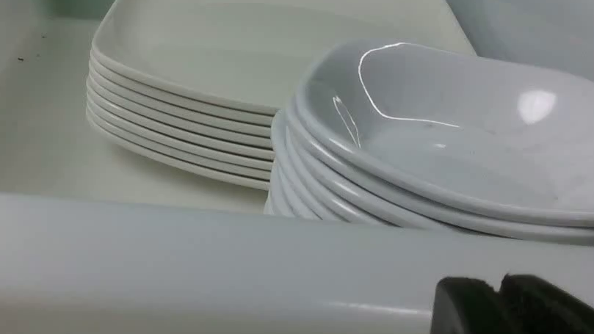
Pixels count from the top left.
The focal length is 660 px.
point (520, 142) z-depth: 262 mm
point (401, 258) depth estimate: 146 mm
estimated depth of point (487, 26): 453 mm
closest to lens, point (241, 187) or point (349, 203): point (349, 203)
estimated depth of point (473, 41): 467 mm
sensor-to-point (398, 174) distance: 198 mm
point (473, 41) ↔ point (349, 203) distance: 291 mm
